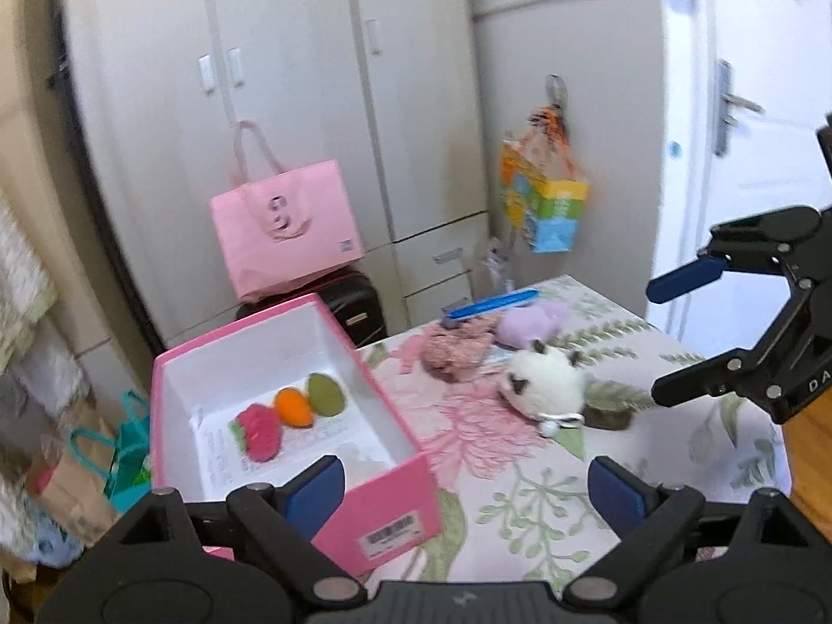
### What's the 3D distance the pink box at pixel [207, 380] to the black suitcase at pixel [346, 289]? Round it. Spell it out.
Fifty-seven centimetres

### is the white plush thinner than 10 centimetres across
Yep

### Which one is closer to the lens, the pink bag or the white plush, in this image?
The white plush

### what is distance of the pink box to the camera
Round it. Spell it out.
Forty-five centimetres

